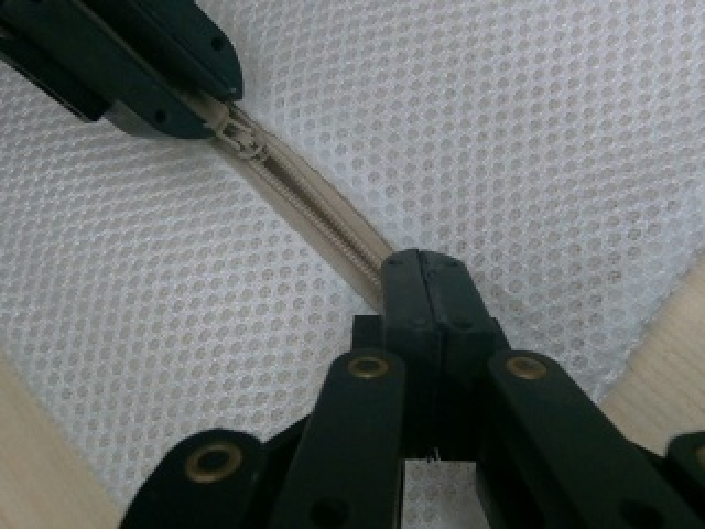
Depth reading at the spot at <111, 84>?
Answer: Approx. 95 millimeters
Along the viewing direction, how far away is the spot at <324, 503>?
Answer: Approx. 45 millimeters
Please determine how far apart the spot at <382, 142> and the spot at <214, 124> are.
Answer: Approx. 41 millimeters
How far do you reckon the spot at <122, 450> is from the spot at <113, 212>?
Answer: Approx. 60 millimeters
